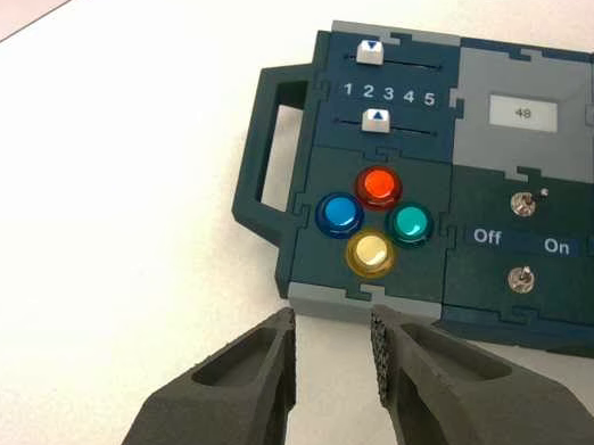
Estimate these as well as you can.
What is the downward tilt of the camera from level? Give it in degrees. 71 degrees
